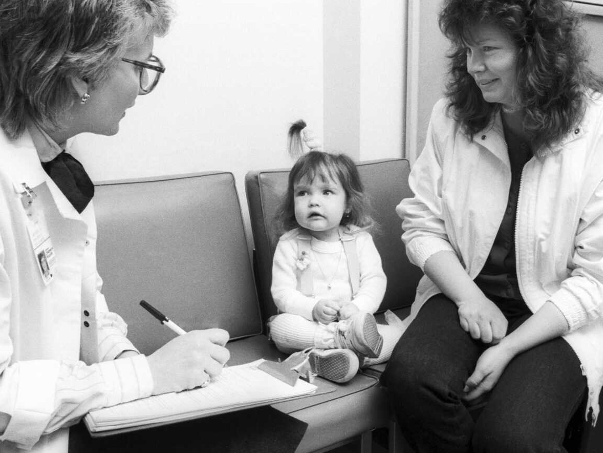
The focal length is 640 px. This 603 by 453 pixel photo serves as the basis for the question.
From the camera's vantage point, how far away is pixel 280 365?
1.44 m

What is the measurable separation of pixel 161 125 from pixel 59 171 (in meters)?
1.00

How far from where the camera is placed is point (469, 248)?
1774mm

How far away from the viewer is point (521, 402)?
1448 mm

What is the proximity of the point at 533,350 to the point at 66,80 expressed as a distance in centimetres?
122

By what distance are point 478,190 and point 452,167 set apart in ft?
0.35

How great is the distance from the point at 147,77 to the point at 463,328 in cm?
103

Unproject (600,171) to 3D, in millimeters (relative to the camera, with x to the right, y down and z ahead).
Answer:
(737, -138, 1616)

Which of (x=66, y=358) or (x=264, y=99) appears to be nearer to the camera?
(x=66, y=358)

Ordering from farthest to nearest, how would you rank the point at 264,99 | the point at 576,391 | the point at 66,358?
1. the point at 264,99
2. the point at 576,391
3. the point at 66,358

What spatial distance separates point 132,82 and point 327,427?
0.91 m

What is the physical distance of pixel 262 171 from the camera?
2103mm

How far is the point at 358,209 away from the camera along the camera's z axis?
2.04 m

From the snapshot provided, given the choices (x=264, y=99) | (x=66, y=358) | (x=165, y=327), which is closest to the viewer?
(x=66, y=358)

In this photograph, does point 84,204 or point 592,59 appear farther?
point 592,59

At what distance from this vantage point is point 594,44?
2.40 metres

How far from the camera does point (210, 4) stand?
2.14 meters

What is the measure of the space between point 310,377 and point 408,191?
975 mm

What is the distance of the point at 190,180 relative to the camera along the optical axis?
6.45 feet

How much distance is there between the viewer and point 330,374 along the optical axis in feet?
5.43

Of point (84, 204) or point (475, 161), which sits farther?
point (475, 161)

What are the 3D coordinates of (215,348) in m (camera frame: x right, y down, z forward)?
(-0.16, 0.22, 1.16)

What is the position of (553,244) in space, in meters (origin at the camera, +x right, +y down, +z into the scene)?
(0.63, 0.04, 1.64)
